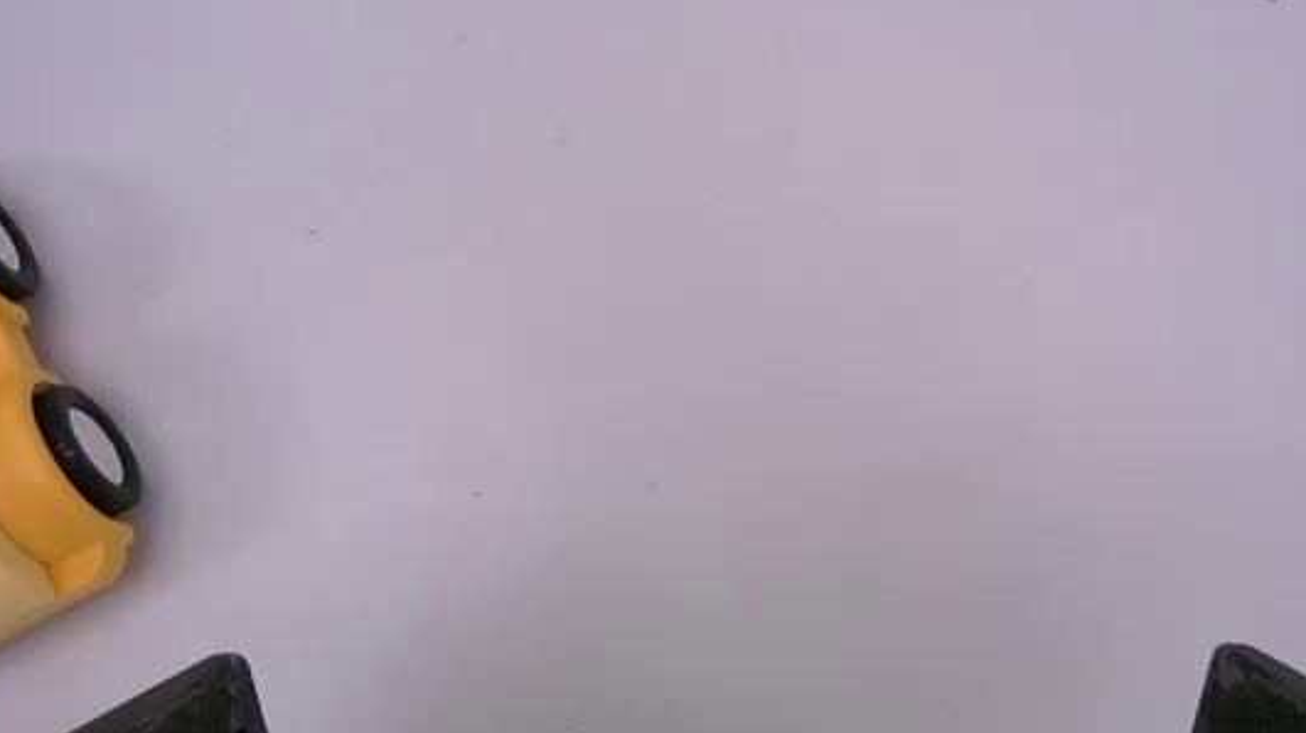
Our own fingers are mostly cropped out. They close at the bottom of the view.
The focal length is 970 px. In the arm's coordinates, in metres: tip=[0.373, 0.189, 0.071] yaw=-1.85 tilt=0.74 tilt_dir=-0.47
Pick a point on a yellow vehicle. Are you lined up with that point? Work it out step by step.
Yellow vehicle: at (38, 468)
Spot straight below the gripper: (647, 664)
Gap right in the picture ≈ -0.105 m
Gap up in the picture ≈ 0.032 m
Picture right, in the arm's axes = (cos(yaw), sin(yaw)) = (cos(-1.85), sin(-1.85)) = (-0.276, -0.961)
Picture up, in the arm's axes = (-sin(yaw), cos(yaw)) = (0.961, -0.276)
Move = gap right × picture right + gap up × picture up = -0.105 × (-0.276, -0.961) + 0.032 × (0.961, -0.276) = (0.060, 0.092) m
Target = tip + move = (0.373, 0.189) + (0.060, 0.092) = (0.433, 0.281) m
Distance to move = √(0.060² + 0.092²) = 0.110 m
Lined up (within 0.02 m)? 0.110 ≥ 0.02, so no
